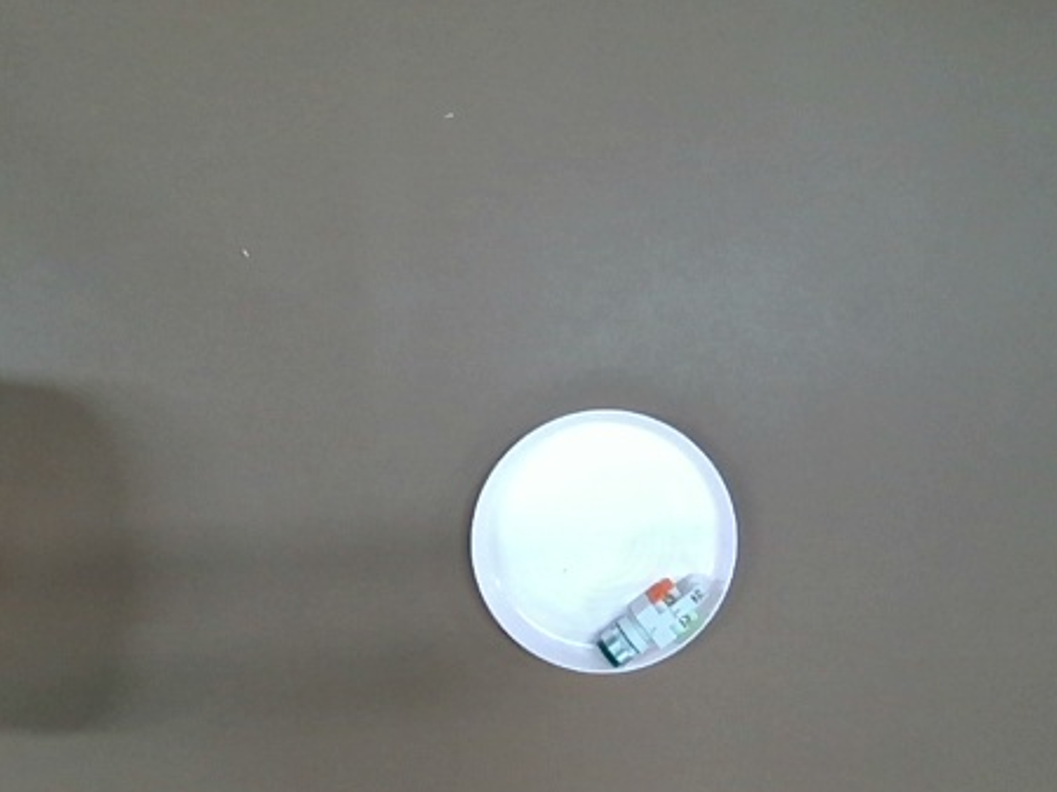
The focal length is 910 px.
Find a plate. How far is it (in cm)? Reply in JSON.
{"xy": [574, 518], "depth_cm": 63.9}
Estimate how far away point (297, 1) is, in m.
0.60
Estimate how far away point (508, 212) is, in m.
0.62
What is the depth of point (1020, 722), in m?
0.66
